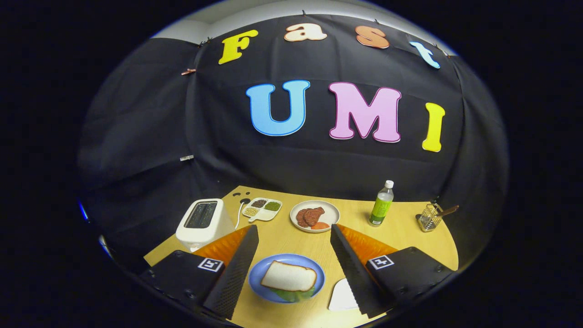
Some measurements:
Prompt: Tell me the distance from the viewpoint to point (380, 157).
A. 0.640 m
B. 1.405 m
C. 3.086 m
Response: A

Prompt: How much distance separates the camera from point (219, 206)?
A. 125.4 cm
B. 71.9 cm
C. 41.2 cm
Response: C

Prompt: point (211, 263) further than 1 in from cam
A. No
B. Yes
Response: B

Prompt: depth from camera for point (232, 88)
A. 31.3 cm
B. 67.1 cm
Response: B

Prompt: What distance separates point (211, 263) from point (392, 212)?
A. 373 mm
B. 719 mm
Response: B

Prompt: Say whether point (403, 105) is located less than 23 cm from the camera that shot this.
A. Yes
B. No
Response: B

